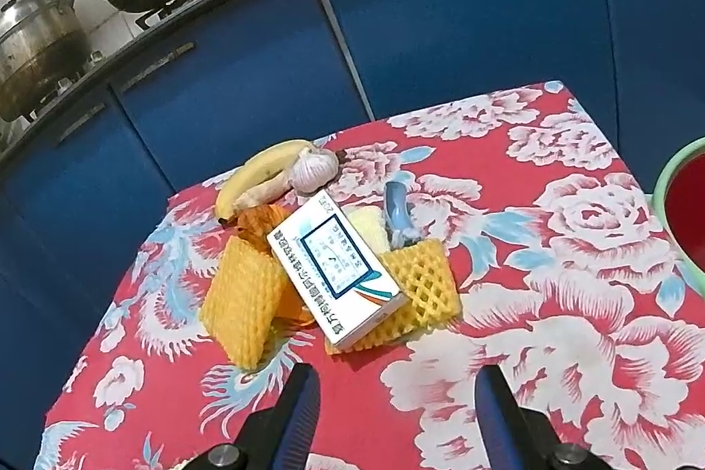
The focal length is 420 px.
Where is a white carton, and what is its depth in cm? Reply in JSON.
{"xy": [347, 290], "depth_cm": 23.8}
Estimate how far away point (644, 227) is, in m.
0.26
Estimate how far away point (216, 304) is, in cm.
30.0
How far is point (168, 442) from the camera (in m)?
0.25
